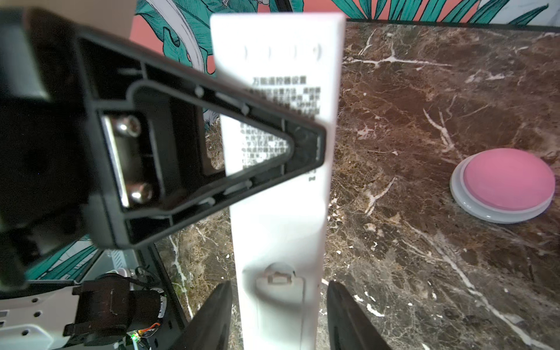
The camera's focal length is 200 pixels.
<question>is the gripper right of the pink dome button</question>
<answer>No.</answer>
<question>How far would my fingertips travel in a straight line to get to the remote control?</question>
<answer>Around 3.7 cm.</answer>
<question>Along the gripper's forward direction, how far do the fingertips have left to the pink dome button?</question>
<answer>Around 13.3 cm.</answer>
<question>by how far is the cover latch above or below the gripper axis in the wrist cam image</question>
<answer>0.1 cm up.</answer>
